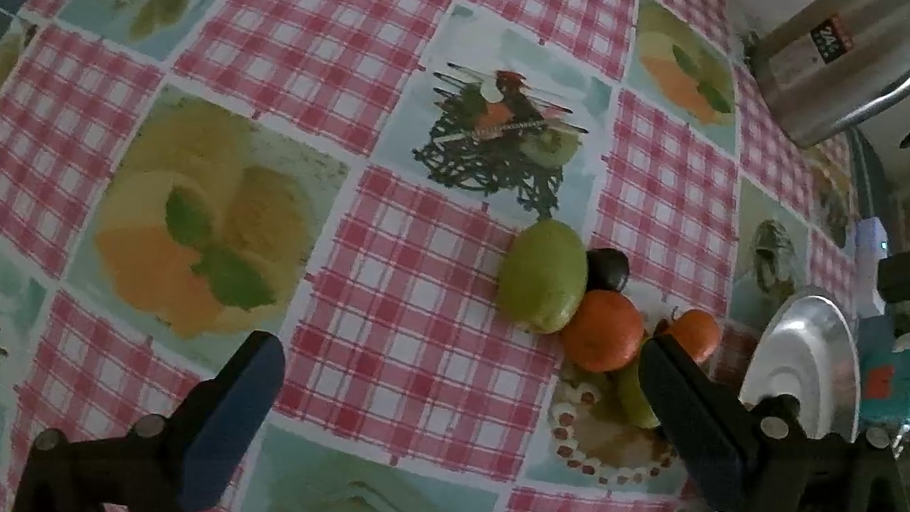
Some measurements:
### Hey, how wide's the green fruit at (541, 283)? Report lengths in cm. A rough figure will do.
approx. 4 cm

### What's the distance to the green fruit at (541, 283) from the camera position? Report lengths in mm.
approx. 175 mm

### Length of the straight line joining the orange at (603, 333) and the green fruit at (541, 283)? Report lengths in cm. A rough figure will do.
approx. 4 cm

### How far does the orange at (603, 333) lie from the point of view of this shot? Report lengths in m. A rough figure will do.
approx. 0.18 m

